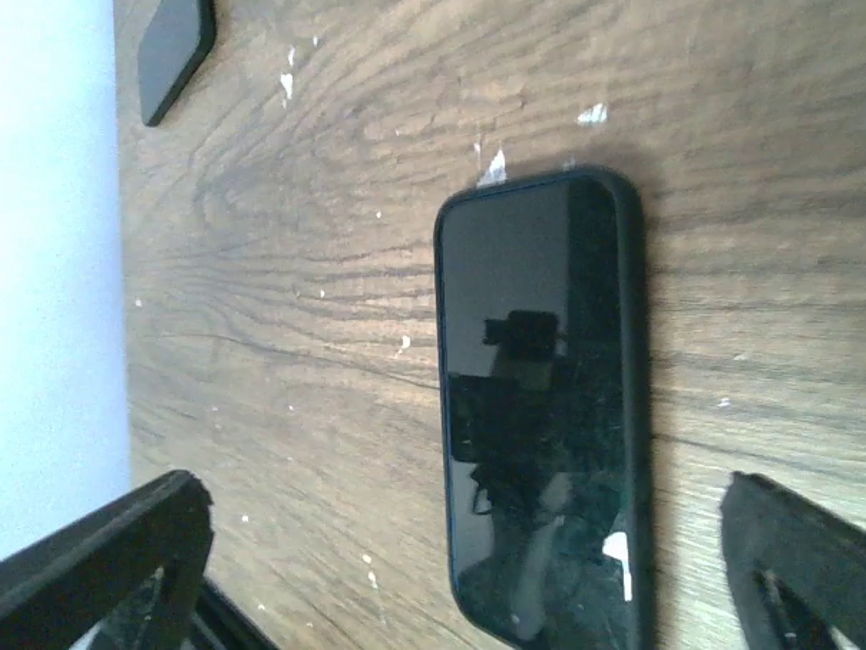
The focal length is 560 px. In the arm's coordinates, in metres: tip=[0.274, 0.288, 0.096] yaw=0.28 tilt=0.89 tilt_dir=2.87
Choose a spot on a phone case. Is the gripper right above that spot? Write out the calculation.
Phone case: at (633, 435)
Where the gripper would land: (682, 430)
Gap right in the picture ≈ -0.009 m
Gap up in the picture ≈ -0.001 m
Picture right, in the arm's axes = (cos(yaw), sin(yaw)) = (cos(0.28), sin(0.28)) = (0.961, 0.276)
Picture up, in the arm's axes = (-sin(yaw), cos(yaw)) = (-0.276, 0.961)
Move = gap right × picture right + gap up × picture up = -0.009 × (0.961, 0.276) + (-0.001) × (-0.276, 0.961) = (-0.008, -0.003) m
New position = tip + move = (0.274, 0.288) + (-0.008, -0.003) = (0.266, 0.285) m
Length of the move = √((-0.008)² + (-0.003)²) = 0.009 m
Lined up (within 0.02 m)? 0.009 < 0.02, so yes
